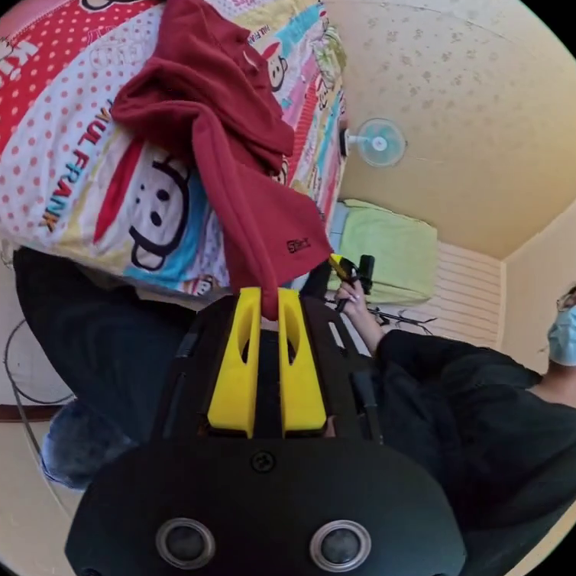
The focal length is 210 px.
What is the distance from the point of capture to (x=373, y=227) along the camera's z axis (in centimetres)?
207.8

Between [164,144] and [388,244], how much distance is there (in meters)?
2.197

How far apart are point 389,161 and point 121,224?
1.501 m

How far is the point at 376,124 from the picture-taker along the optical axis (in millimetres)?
1069

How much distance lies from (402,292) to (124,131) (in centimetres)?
229.6

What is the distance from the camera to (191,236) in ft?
1.000

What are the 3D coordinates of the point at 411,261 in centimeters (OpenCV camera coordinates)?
(126.7, -27.3, 200.8)

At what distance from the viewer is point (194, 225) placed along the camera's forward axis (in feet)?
1.005

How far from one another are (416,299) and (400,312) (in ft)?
0.819

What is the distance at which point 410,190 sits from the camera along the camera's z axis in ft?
5.704

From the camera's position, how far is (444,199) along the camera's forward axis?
1645 millimetres

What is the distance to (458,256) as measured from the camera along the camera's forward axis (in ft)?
7.173

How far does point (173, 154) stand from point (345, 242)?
2.001 m

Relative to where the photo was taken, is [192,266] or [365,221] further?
[365,221]

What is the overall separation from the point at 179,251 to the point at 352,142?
151.5 cm

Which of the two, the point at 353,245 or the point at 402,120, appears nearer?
the point at 402,120

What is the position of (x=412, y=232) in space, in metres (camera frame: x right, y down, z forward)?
(1.337, -0.592, 2.055)

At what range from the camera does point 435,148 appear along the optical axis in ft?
3.945

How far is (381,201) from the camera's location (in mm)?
2040

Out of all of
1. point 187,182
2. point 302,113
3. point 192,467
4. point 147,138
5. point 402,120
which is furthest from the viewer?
point 402,120

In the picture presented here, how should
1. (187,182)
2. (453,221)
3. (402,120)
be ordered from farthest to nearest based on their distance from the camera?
(453,221) → (402,120) → (187,182)

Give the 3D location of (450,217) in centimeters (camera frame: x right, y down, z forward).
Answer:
(170.6, -74.2, 183.0)

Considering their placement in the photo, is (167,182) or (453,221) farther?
(453,221)
